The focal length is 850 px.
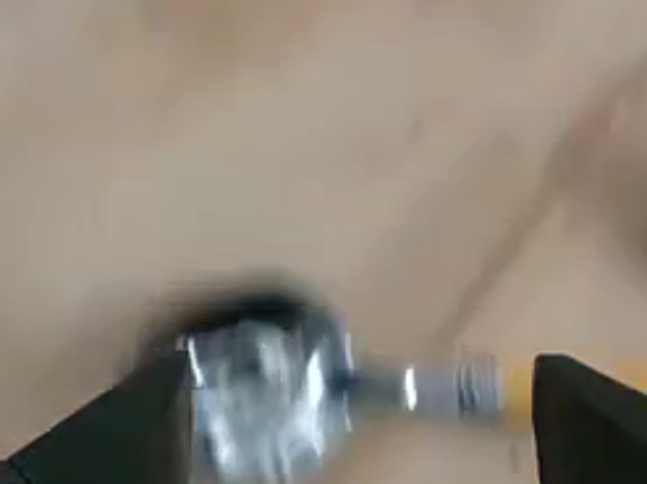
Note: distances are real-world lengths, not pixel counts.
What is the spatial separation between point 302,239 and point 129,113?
4.7cm

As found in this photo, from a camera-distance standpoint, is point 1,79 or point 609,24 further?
point 609,24

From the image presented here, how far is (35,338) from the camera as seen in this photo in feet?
0.528

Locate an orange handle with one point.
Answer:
(635, 391)

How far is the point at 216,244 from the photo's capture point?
0.181m

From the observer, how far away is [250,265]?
184mm

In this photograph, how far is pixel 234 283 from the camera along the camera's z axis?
0.598 feet

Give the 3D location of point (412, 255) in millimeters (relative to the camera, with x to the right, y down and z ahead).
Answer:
(21, 3, 206)

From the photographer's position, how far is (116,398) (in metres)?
0.088

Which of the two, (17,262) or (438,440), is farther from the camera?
(438,440)

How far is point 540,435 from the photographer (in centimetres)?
10.3

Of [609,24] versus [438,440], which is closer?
[438,440]

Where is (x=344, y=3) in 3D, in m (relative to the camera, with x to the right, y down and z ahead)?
(0.005, -0.056, 0.201)

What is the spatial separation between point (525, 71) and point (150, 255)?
0.115m

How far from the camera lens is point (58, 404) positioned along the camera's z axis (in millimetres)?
162

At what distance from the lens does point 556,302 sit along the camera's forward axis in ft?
0.748

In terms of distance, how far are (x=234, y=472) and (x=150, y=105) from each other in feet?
0.251

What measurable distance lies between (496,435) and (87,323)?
10.6 centimetres
